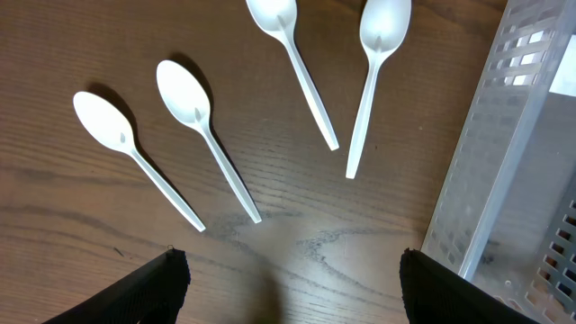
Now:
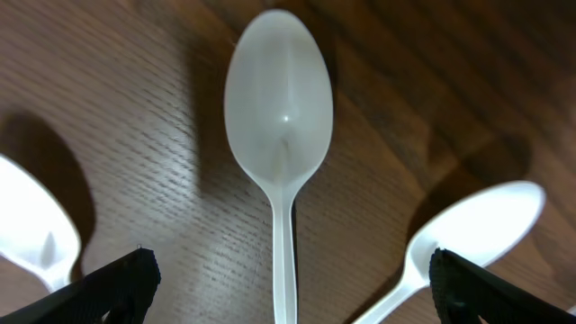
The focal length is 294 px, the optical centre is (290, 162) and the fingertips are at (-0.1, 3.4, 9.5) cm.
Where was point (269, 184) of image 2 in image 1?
[277, 32]
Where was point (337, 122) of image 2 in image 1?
out of view
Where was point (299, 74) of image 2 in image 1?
out of view
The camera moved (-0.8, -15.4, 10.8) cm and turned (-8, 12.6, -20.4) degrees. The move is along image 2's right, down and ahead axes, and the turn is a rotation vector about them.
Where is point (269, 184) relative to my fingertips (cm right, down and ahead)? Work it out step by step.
In image 1: (277, 32)
Lens distortion: small
Without the rotation = (277, 32) rotated by (8, -12.6, 20.4) degrees = (268, -31)
Parallax in y = -31 − 184 = -215 px
Pixels from centre = -31 − 162 = -193 px
Depth = (focal length × move down − pixels from centre × move ahead) / parallax = (294 × (-15.4) − (-193) × 10.8) / (-215) = (-4527.6 − (-2084.4)) / (-215) = -2443.2 / (-215) = 11.4 cm
Right of the camera = (x − centre x) × depth / focal length = (269 − 290) × 11.4 / 294 = -0.8 cm
Down from the camera = (y − centre y) × depth / focal length = (184 − 162) × 11.4 / 294 = 0.9 cm
From the fingertips = (right, down, depth) − fingertips = (-0.8, 0.9, 11.4) − (-0.1, 3.4, 9.5) = (-0.7, -2.5, 1.9) cm
Between the fingers? no
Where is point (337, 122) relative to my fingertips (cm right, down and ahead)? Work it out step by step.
In image 1: out of view, so can't triangulate
Depth by eye ≈ 11.3 cm
Right of the camera = (x − centre x) × depth / focal length = (337 − 290) × 11.3 / 294 = 1.8 cm
Down from the camera = (y − centre y) × depth / focal length = (122 − 162) × 11.3 / 294 = -1.5 cm
From the fingertips = (right, down, depth) − fingertips = (1.8, -1.5, 11.3) − (-0.1, 3.4, 9.5) = (1.9, -4.9, 1.8) cm
Between the fingers? no
